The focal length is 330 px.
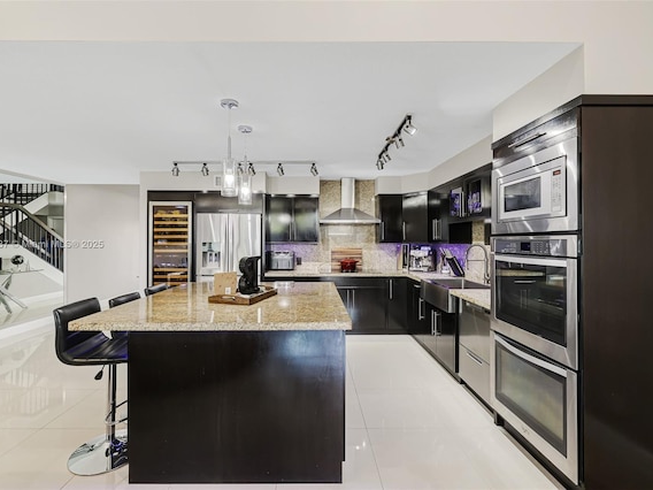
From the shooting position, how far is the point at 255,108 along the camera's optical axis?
8.96 ft

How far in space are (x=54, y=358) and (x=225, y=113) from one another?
3.70m

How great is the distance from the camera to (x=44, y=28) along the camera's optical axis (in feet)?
6.13

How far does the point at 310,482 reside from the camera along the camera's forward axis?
1919 millimetres

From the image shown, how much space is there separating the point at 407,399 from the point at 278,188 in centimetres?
353

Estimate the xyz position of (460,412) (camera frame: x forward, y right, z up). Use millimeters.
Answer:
(2777, 1118, -1395)

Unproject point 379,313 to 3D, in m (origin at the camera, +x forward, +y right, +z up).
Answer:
(4.96, 0.80, -1.02)

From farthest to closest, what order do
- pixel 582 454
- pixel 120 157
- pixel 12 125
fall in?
pixel 120 157
pixel 12 125
pixel 582 454

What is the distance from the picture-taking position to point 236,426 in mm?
1913

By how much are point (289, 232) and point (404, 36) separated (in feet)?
11.9

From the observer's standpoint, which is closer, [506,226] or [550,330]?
[550,330]

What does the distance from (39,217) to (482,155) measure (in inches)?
293

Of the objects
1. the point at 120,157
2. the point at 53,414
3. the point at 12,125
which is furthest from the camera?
the point at 120,157

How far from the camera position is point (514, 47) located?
1.92m

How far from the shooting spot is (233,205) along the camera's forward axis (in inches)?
194

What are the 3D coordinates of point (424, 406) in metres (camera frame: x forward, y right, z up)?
(2.86, 0.85, -1.39)

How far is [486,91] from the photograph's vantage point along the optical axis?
242 centimetres

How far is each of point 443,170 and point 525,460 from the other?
3370 mm

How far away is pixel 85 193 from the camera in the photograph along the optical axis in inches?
249

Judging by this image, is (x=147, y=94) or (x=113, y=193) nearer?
(x=147, y=94)

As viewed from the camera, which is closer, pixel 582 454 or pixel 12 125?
pixel 582 454

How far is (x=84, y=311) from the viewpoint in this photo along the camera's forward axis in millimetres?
2243

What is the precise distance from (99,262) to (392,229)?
5.57 metres
